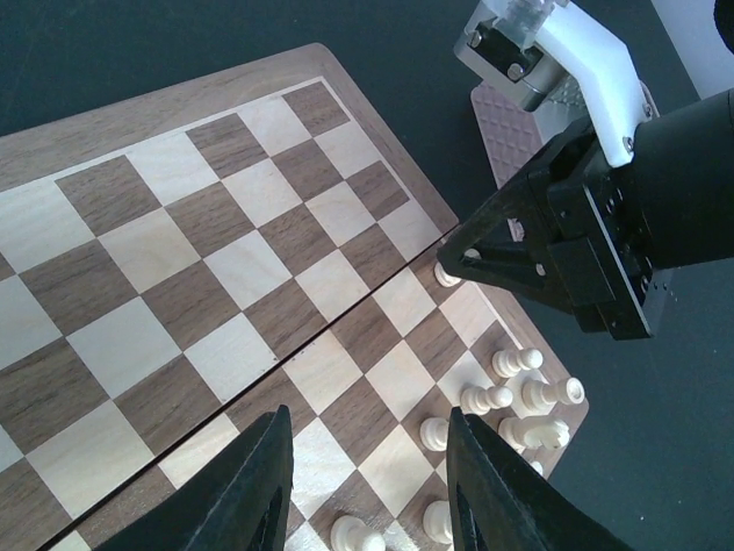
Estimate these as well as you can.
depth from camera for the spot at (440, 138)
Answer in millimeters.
338
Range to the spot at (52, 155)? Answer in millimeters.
192
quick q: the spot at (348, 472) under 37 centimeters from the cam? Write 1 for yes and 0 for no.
1
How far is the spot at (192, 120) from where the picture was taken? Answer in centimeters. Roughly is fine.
23
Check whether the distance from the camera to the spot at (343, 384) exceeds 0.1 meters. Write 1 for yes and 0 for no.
1
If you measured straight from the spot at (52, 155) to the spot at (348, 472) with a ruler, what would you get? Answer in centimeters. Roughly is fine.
19
